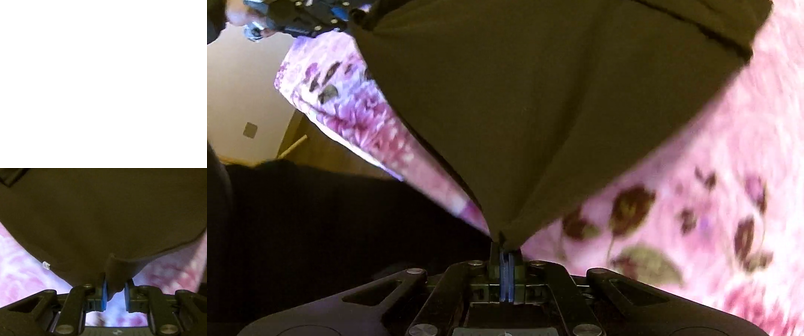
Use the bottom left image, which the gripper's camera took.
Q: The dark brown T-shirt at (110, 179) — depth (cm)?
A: Roughly 28.4 centimetres from the viewpoint.
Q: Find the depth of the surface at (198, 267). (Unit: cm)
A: Depth: 24.3 centimetres.
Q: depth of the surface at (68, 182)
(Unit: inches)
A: 10.9 inches.
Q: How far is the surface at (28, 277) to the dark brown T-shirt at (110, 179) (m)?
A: Somewhere around 0.205 metres.
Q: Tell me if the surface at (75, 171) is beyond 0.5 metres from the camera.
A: No.
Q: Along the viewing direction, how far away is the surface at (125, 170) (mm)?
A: 289 millimetres, roughly.
